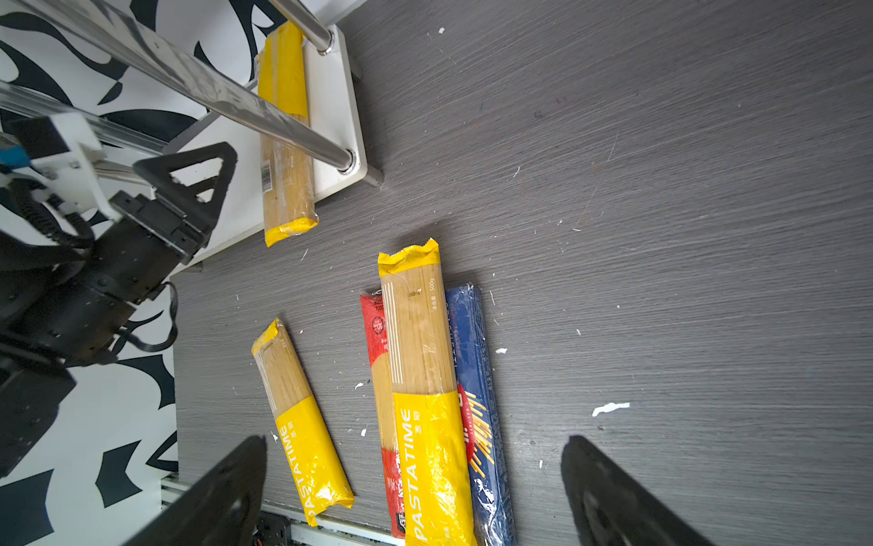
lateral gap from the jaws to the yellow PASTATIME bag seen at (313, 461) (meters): left 0.164
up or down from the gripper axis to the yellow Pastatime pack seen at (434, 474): down
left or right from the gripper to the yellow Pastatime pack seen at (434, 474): right
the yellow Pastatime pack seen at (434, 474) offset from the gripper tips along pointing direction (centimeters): 13.8
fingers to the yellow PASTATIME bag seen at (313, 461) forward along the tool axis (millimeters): 225
